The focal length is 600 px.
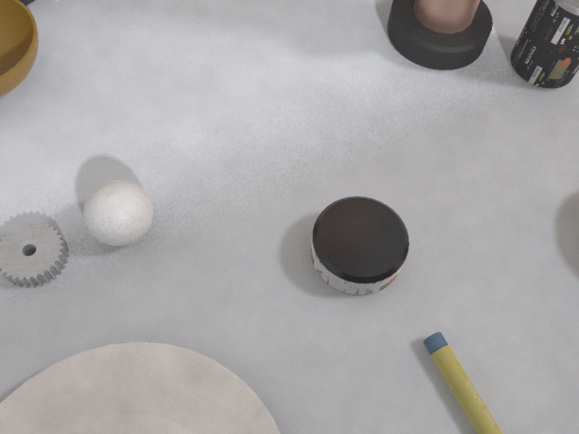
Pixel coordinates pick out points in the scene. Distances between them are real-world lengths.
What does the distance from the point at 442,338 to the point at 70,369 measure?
29.7 centimetres

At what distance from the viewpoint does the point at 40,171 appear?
0.579m

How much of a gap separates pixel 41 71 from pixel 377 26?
368 mm

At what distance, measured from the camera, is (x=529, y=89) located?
0.654 metres

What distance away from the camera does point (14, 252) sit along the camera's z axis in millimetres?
519

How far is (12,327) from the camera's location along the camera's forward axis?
1.659 feet

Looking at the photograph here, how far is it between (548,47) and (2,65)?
0.560 meters

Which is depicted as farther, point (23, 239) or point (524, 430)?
point (23, 239)

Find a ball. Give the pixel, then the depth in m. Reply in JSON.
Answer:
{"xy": [118, 213], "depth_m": 0.501}

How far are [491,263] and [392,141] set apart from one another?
158mm

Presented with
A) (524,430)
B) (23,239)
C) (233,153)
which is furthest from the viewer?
(233,153)

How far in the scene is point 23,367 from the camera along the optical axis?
49.0 centimetres

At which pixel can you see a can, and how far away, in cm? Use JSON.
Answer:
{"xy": [358, 245], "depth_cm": 51.4}

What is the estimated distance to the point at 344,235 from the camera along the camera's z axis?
518 millimetres

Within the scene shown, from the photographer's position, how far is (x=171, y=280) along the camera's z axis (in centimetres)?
53.0

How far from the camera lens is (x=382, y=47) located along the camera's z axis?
0.675 m

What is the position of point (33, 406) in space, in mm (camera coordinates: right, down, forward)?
(-191, 142, 462)

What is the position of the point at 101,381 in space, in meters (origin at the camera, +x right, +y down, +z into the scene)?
(-0.145, 0.127, 0.474)

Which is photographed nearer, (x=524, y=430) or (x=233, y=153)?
(x=524, y=430)
